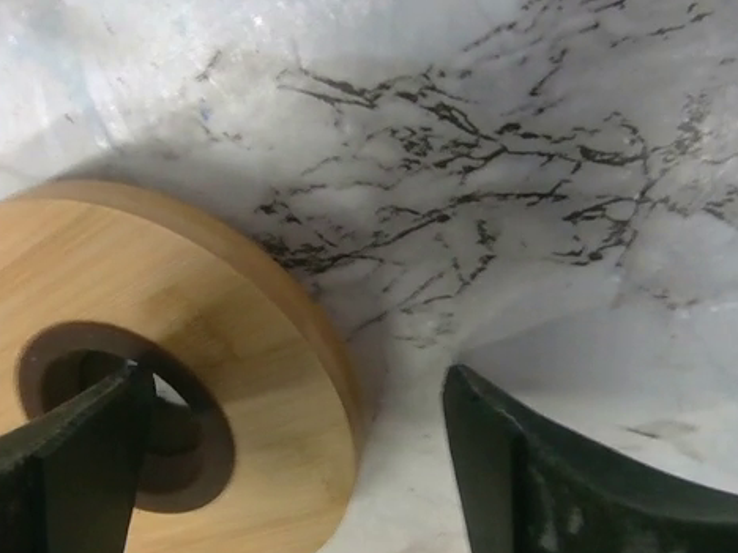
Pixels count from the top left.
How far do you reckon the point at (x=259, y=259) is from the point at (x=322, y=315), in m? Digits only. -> 0.02
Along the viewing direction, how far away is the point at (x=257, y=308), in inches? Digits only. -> 5
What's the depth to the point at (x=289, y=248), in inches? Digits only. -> 6
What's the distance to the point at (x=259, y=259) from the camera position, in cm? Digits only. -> 13
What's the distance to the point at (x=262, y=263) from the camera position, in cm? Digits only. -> 13
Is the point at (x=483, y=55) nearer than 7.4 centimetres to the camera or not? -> Nope.
